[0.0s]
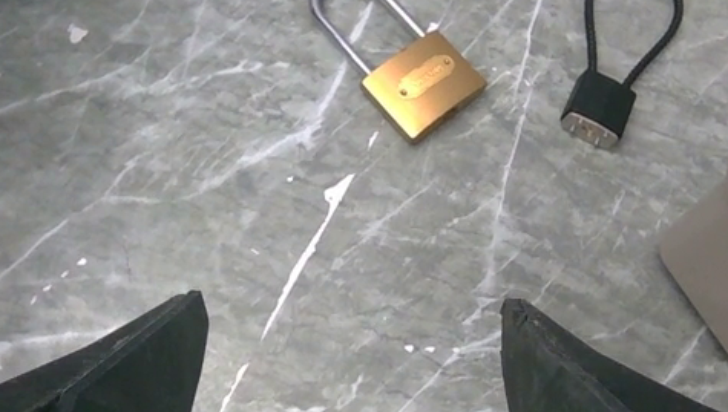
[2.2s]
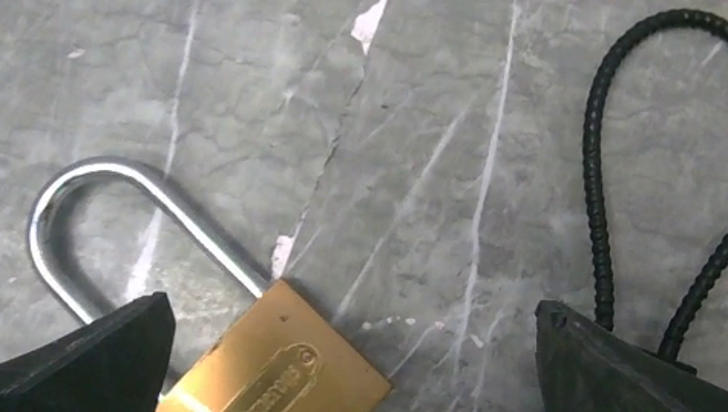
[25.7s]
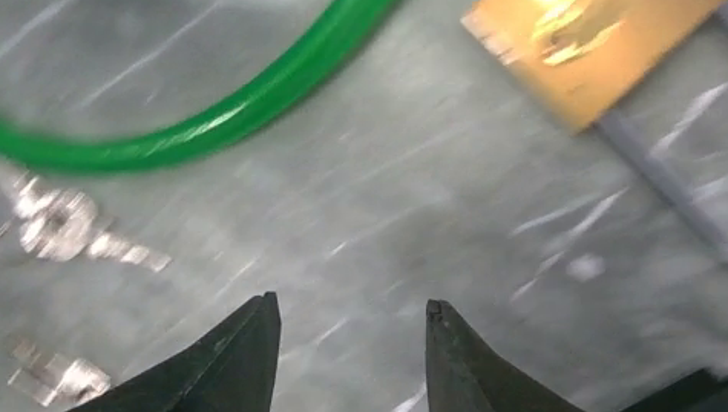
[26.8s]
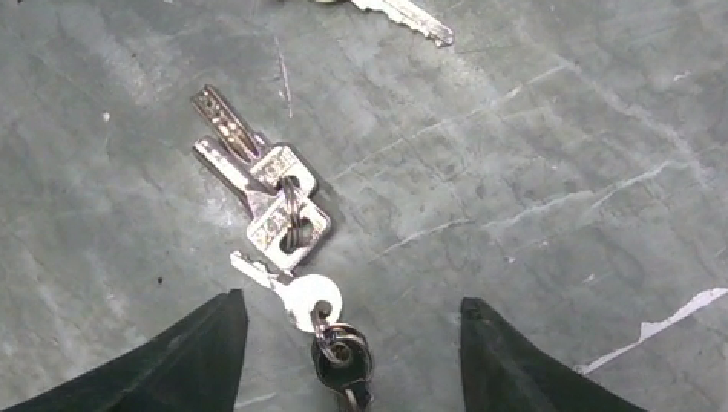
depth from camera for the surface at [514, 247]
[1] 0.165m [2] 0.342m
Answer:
1
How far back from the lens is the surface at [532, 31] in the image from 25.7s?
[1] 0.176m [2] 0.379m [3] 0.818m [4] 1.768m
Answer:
1
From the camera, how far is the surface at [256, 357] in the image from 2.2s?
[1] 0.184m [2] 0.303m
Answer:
1
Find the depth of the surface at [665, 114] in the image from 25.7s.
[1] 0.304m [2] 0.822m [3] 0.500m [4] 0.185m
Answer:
4
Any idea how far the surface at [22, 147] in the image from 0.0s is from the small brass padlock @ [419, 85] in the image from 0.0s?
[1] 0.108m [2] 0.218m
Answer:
2
